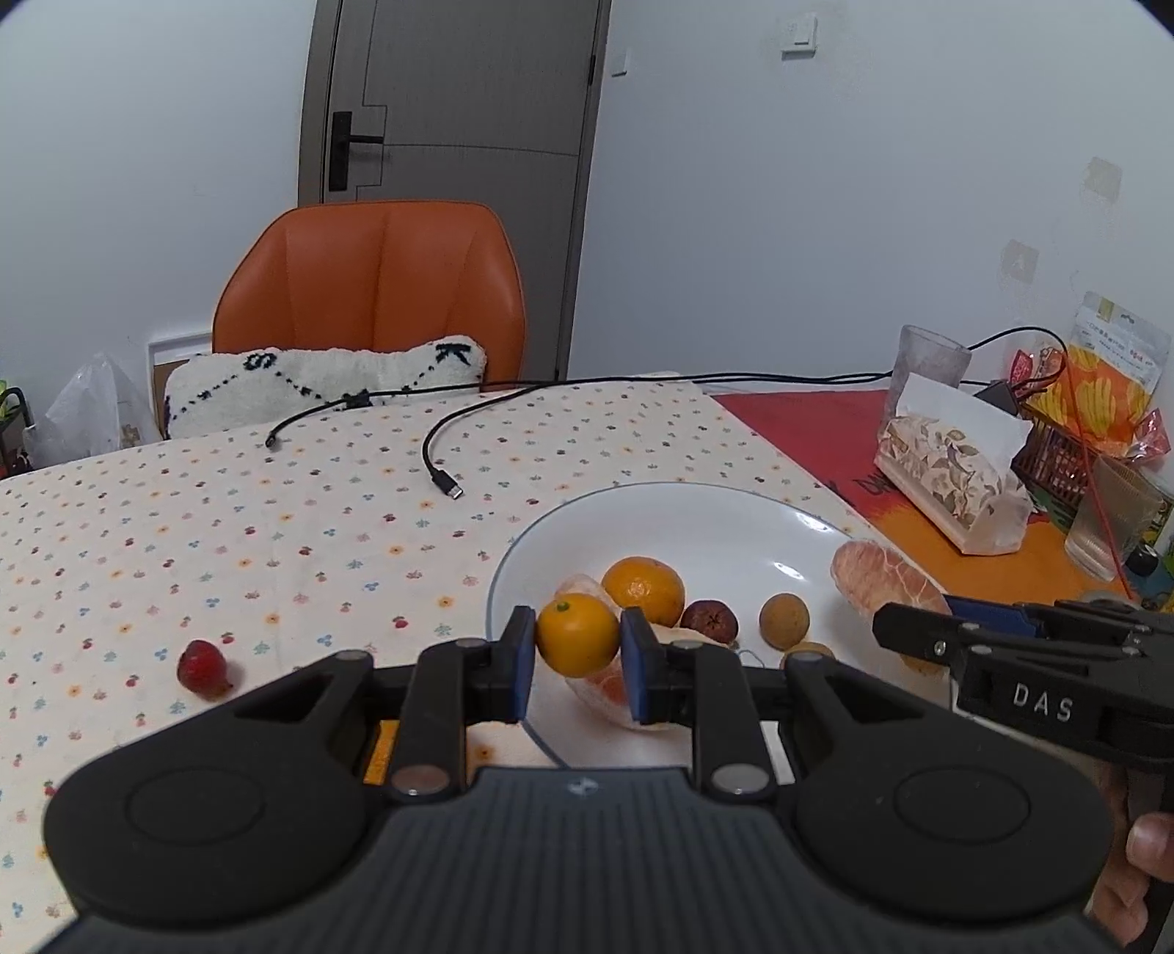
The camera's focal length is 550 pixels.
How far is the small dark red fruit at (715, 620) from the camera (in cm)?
25.1
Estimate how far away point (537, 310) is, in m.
1.73
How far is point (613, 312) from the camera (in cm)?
156.1
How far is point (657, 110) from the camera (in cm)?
118.4
